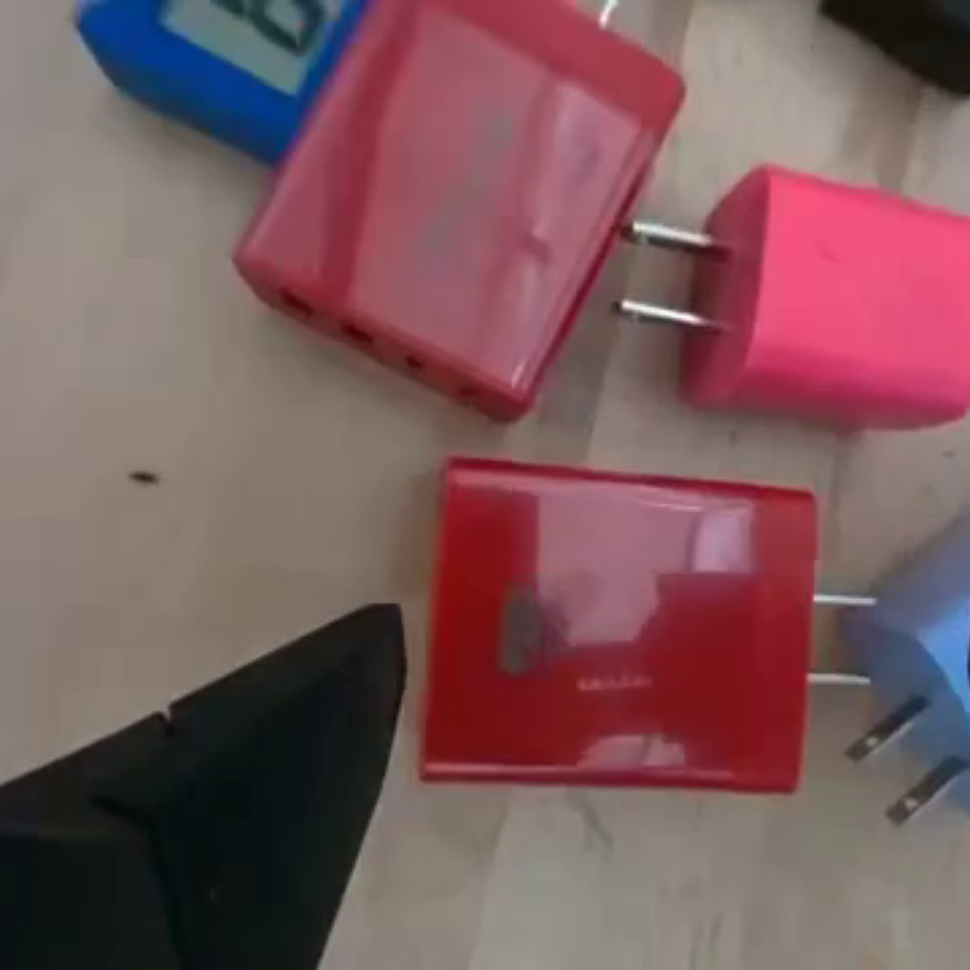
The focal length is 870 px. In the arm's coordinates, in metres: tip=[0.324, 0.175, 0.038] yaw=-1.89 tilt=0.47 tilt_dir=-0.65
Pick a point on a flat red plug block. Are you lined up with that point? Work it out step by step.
Flat red plug block: pixel (612, 626)
Spot straight below the gripper: (667, 630)
Gap right in the picture ~ -0.008 m
Gap up in the picture ~ 0.001 m
Picture right, in the arm's axes = (cos(yaw), sin(yaw)) = (cos(-1.89), sin(-1.89)) = (-0.314, -0.949)
Picture up, in the arm's axes = (-sin(yaw), cos(yaw)) = (0.949, -0.314)
Move = gap right * picture right + gap up * picture up = -0.008 * (-0.314, -0.949) + 0.001 * (0.949, -0.314) = (0.003, 0.007) m
Target = tip + move = (0.324, 0.175) + (0.003, 0.007) = (0.327, 0.182) m
Distance to move = sqrt(0.003**2 + 0.007**2) = 0.008 m
Lined up (within 0.02 m)? 0.008 < 0.02, so yes
